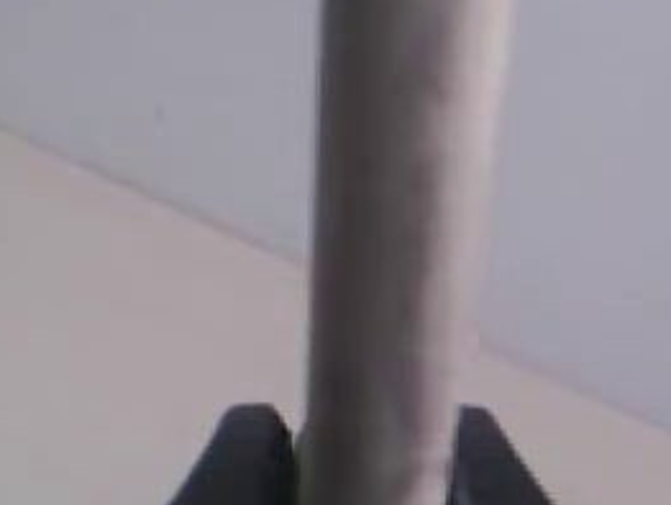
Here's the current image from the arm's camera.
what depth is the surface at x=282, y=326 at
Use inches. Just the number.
21

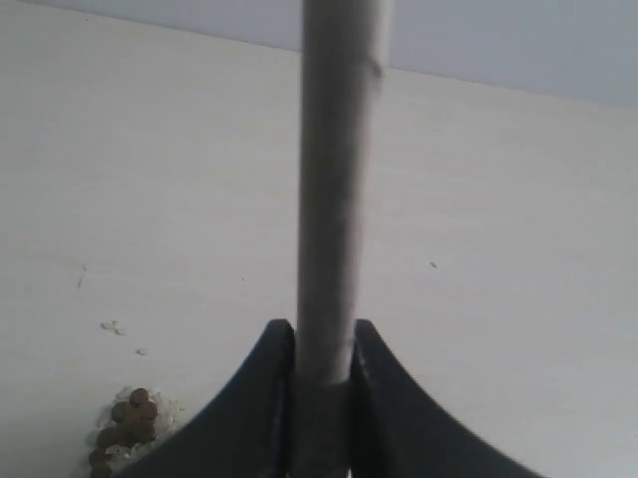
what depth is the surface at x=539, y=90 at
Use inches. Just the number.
20

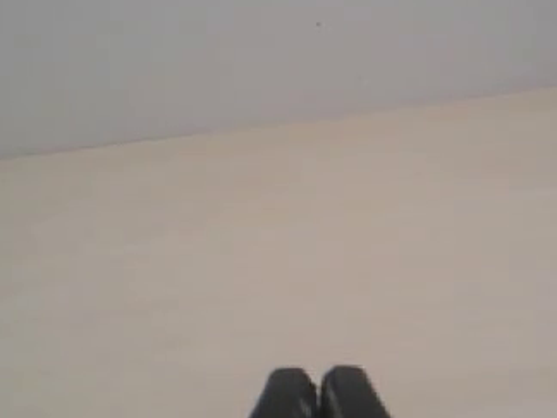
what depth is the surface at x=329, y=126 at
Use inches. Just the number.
26

